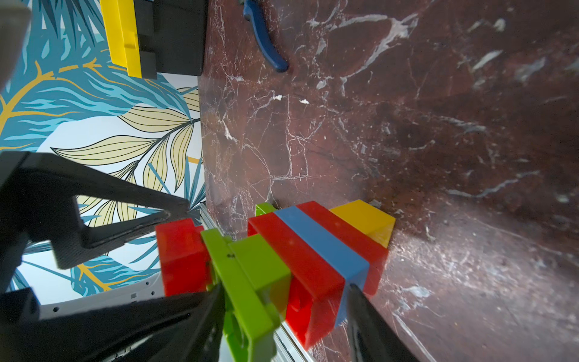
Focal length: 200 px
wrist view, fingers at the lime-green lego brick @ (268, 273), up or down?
up
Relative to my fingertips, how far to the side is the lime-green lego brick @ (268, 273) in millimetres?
8 millimeters left
